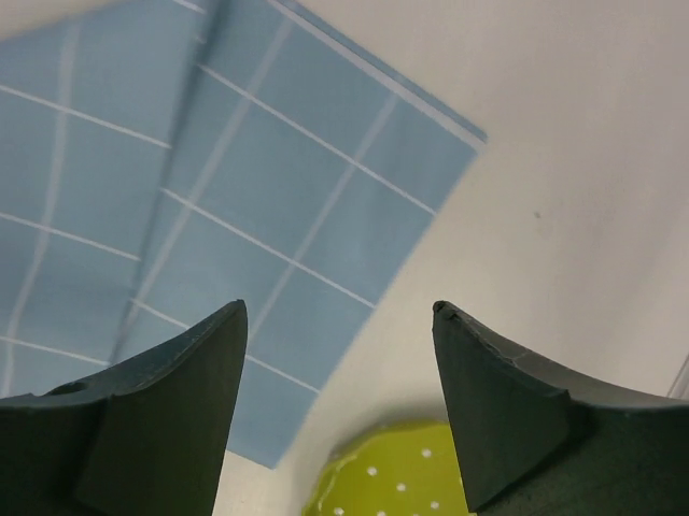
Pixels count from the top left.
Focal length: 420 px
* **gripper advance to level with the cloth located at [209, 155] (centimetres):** 14.6
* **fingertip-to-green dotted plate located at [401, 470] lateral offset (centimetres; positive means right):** 4.9
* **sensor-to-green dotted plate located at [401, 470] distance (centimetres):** 34.8
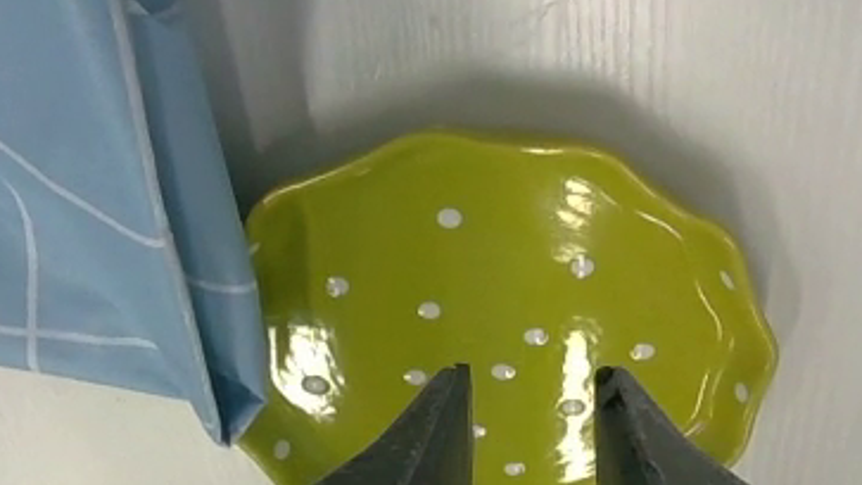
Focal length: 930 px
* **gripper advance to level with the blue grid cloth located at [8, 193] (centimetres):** 12.3
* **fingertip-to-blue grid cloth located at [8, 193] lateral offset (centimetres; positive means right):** -16.7
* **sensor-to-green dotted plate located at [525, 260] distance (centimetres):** 30.2
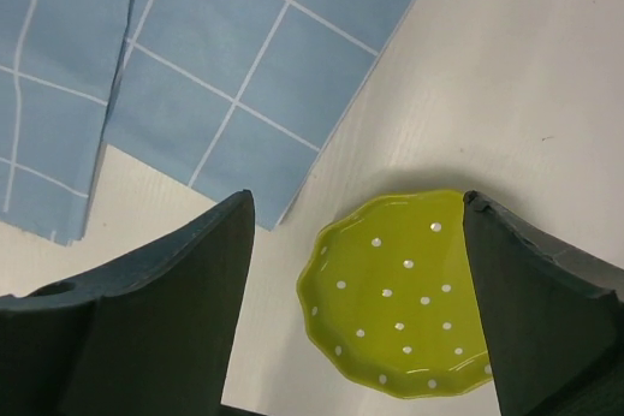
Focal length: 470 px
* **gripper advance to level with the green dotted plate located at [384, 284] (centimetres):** 6.8
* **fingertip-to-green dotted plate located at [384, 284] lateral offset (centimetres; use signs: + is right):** 1.8
